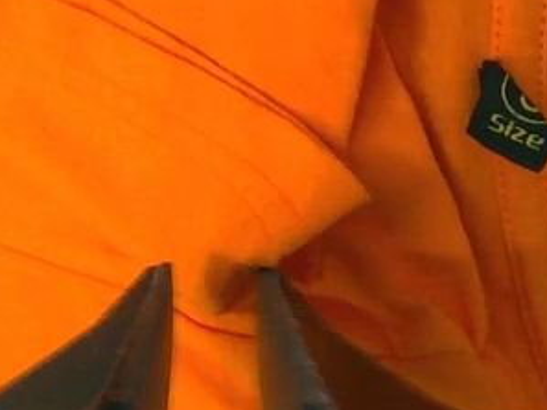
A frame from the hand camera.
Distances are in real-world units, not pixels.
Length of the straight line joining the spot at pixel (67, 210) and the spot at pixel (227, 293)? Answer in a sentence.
The real-world distance between the spot at pixel (67, 210) and the spot at pixel (227, 293) is approximately 5.1 cm.
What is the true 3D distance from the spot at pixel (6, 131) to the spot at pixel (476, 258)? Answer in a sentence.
The estimated distance from the spot at pixel (476, 258) to the spot at pixel (6, 131) is 11.9 cm.
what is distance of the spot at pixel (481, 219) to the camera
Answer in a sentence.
The spot at pixel (481, 219) has a depth from the camera of 15.2 cm.
